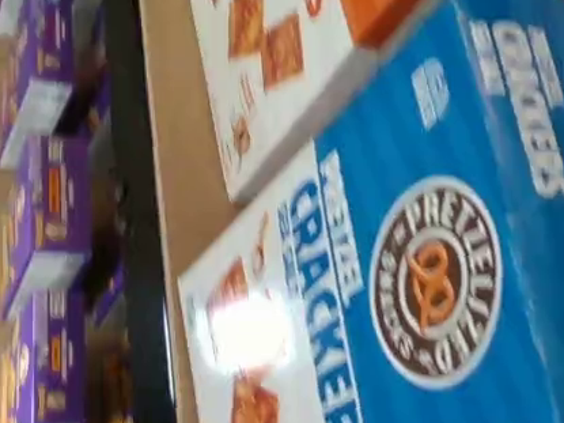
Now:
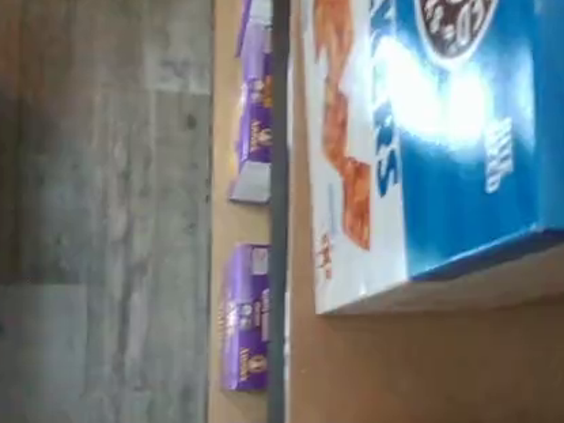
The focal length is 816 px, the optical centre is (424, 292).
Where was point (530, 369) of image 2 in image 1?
out of view
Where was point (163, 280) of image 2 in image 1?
out of view
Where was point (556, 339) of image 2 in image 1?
out of view
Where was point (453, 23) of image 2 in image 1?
[429, 353]
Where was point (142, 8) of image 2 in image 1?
out of view
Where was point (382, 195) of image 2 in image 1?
out of view
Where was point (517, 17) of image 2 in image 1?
[518, 361]
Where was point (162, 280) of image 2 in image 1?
out of view
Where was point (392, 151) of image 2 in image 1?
out of view
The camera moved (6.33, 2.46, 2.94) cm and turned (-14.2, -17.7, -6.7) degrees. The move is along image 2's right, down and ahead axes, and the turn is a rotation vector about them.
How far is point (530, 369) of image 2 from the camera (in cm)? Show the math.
Same point in image 1: out of view, so can't triangulate
Estimated depth ≈ 35.9 cm
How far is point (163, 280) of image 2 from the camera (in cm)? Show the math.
Same point in image 1: out of view, so can't triangulate
Estimated depth ≈ 101.4 cm
